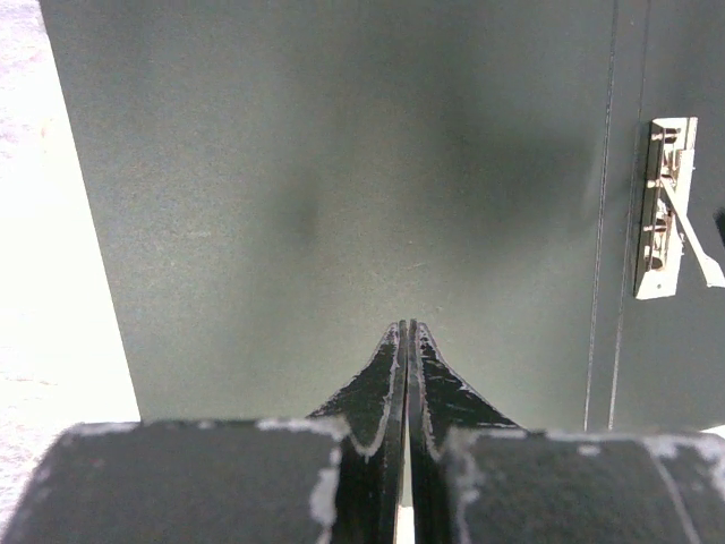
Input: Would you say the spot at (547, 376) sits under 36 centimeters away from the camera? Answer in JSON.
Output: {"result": true}
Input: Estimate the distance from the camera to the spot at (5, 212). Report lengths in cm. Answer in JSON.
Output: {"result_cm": 20.0}
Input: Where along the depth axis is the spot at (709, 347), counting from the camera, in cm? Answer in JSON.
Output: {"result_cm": 28.9}
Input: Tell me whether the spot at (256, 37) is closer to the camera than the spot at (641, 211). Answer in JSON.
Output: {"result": true}
